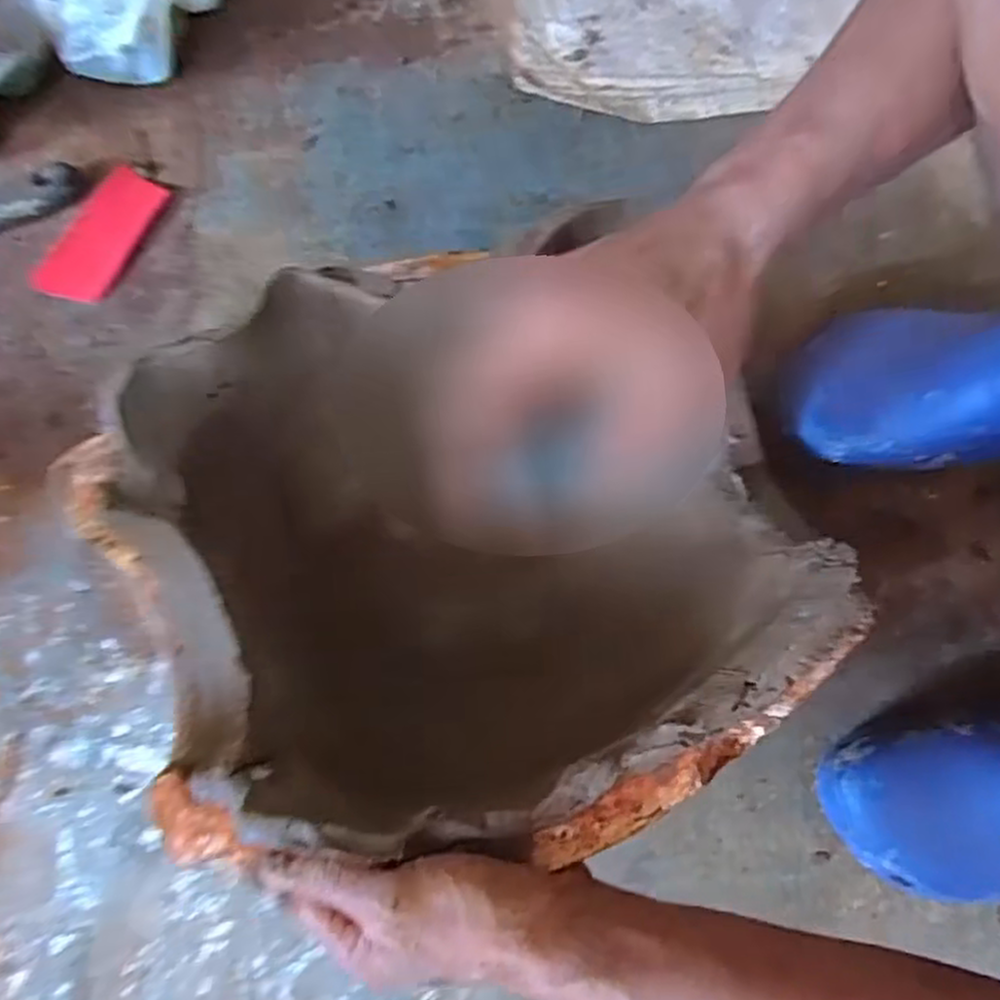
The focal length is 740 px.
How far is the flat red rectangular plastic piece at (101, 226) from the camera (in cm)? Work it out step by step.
Edge pixels: (142, 172), (52, 297)
Physical span ≈ 11.2 cm
Span in the image = √((142 - 52)² + (297 - 172)²) = 154 px
Depth = focal length · physical span / span in the image = 740 · 11.2 / 154 = 53.8 cm
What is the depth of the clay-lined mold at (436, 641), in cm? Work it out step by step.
Edge pixels: (93, 546), (843, 546)
Physical span ≈ 38.0 cm
Span in the image = 843 - 93 = 750 px
Depth = focal length · physical span / span in the image = 740 · 38.0 / 750 = 37.5 cm
